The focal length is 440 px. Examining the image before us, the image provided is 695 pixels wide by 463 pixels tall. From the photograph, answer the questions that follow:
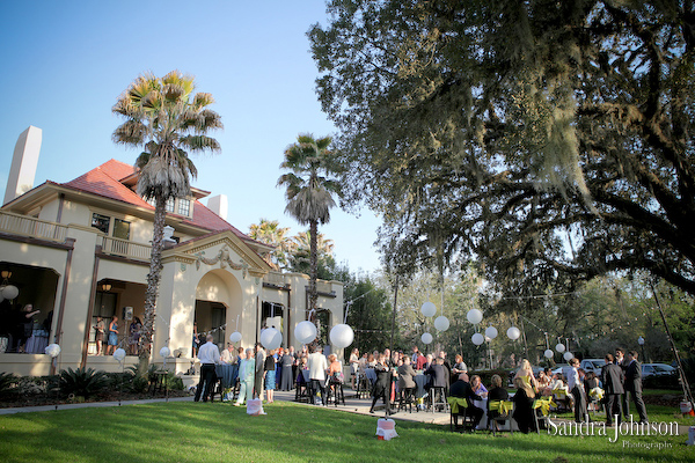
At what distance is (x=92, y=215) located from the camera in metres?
19.5

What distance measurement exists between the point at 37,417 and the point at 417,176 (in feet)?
32.0

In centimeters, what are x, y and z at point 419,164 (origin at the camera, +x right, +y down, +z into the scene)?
(185, -171, 1123)

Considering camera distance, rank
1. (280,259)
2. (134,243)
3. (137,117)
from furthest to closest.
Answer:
(280,259) > (134,243) > (137,117)

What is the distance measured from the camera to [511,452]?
6730 mm

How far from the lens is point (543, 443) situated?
24.4 ft

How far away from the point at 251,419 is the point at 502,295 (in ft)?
37.9

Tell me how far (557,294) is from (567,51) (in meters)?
11.1

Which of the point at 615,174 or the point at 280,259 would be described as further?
the point at 280,259

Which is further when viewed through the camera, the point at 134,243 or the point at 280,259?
the point at 280,259

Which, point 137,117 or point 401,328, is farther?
point 401,328

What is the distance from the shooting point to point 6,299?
16609 mm

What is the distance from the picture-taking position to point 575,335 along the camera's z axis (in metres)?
39.6

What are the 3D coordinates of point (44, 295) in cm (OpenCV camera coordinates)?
(-1322, 281, 1914)

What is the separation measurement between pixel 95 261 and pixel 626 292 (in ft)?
122

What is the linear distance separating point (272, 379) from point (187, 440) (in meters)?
6.01

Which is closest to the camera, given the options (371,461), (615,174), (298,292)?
(371,461)

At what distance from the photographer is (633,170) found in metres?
10.6

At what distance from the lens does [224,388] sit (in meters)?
13.3

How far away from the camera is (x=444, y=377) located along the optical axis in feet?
39.2

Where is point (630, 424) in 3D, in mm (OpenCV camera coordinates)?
(6110, 4161, 9461)

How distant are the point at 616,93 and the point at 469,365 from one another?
37.5 metres

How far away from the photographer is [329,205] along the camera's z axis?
23.6 m
